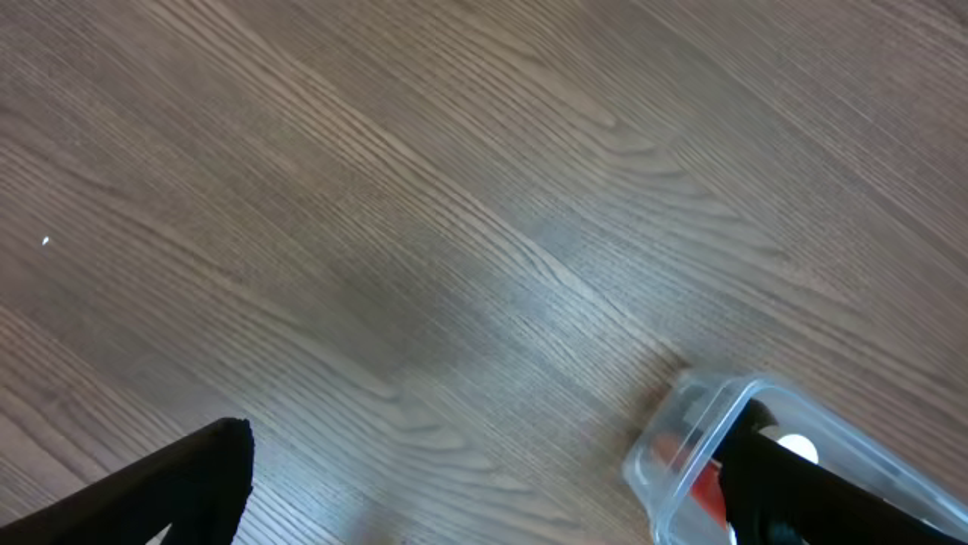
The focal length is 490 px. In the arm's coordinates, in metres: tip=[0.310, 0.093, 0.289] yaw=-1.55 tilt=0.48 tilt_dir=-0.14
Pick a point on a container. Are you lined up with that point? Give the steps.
Container: at (676, 432)
Spot straight below the gripper: (454, 321)
Error right in the image ≈ 0.183 m
Error up in the image ≈ -0.091 m
Image right, in the arm's axes = (cos(yaw), sin(yaw)) = (cos(-1.55), sin(-1.55)) = (0.021, -1.000)
Image up, in the arm's axes = (-sin(yaw), cos(yaw)) = (1.000, 0.021)
Move = error right * image right + error up * image up = 0.183 * (0.021, -1.000) + (-0.091) * (1.000, 0.021) = (-0.087, -0.185) m
Target = tip + move = (0.310, 0.093) + (-0.087, -0.185) = (0.223, -0.092) m
Distance to move = sqrt((-0.087)^2 + (-0.185)^2) = 0.204 m
Lined up (within 0.02 m)? 0.204 >= 0.02, so no
